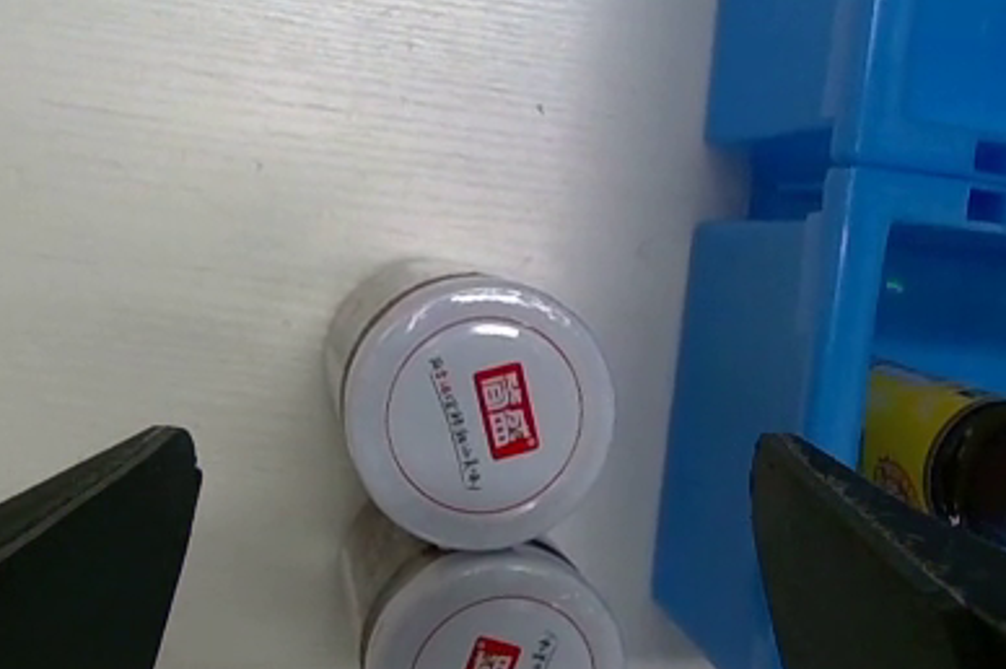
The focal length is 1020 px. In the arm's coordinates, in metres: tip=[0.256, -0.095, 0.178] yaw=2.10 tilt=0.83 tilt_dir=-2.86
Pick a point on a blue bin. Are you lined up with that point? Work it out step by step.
Blue bin: at (970, 45)
Where the gripper would land if it went straight down: (395, 389)
Offset right in the picture: about 0.208 m
Offset up in the picture: about 0.100 m
Picture right, in the arm's axes = (cos(yaw), sin(yaw)) = (cos(2.10), sin(2.10)) = (-0.505, 0.863)
Picture up, in the arm's axes = (-sin(yaw), cos(yaw)) = (-0.863, -0.505)
Move = offset right * picture right + offset up * picture up = 0.208 * (-0.505, 0.863) + 0.100 * (-0.863, -0.505) = (-0.191, 0.129) m
New position = tip + move = (0.256, -0.095) + (-0.191, 0.129) = (0.065, 0.034) m
Distance to move = sqrt((-0.191)^2 + 0.129^2) = 0.230 m
Lined up (within 0.02 m)? 0.230 >= 0.02, so no
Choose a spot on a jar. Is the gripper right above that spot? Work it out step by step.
Jar: at (475, 395)
Where the gripper would land if it went straight down: (395, 389)
Offset right in the picture: about 0.018 m
Offset up in the picture: about -0.001 m
Picture right, in the arm's axes = (cos(yaw), sin(yaw)) = (cos(2.10), sin(2.10)) = (-0.505, 0.863)
Picture up, in the arm's axes = (-sin(yaw), cos(yaw)) = (-0.863, -0.505)
Move = offset right * picture right + offset up * picture up = 0.018 * (-0.505, 0.863) + (-0.001) * (-0.863, -0.505) = (-0.008, 0.016) m
New position = tip + move = (0.256, -0.095) + (-0.008, 0.016) = (0.248, -0.079) m
Distance to move = sqrt((-0.008)^2 + 0.016^2) = 0.018 m
Lined up (within 0.02 m)? 0.018 < 0.02, so yes
